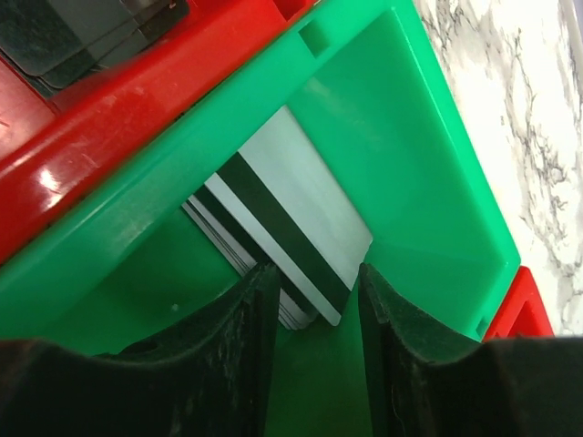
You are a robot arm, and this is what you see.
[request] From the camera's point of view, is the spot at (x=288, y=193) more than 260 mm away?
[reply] no
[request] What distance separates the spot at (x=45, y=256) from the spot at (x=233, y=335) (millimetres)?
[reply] about 40 mm
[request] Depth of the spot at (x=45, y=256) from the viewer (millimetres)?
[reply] about 71 mm
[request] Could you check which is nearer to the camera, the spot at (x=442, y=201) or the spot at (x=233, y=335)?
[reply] the spot at (x=233, y=335)
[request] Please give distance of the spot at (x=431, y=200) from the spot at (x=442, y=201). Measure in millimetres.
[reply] about 4 mm
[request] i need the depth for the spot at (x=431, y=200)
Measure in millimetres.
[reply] about 136 mm
